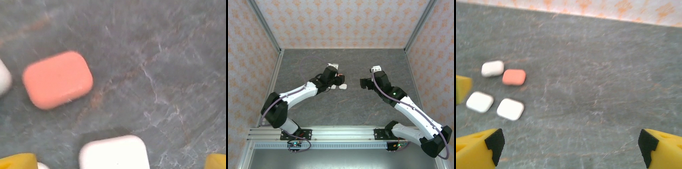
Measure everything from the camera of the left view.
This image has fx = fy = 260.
will need to grip the coral case @ <57, 79>, how wide is it
(A) 4.9 in
(B) 2.3 in
(C) 10.6 in

B

How far is the coral case @ <57, 79> located from the white case @ <113, 165>?
(A) 1.3 in
(B) 0.8 in
(C) 3.5 in
(D) 2.2 in

C

